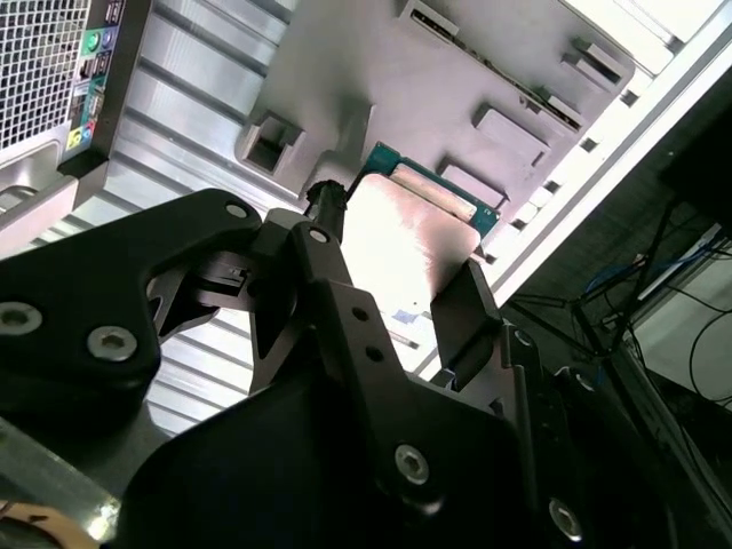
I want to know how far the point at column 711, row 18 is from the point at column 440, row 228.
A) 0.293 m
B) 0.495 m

A

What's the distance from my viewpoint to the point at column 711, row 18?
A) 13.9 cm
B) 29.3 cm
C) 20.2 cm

B

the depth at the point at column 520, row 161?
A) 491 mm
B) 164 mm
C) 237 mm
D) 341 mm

D

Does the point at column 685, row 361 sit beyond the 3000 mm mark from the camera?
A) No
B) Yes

A

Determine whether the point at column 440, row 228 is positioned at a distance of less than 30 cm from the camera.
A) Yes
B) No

A

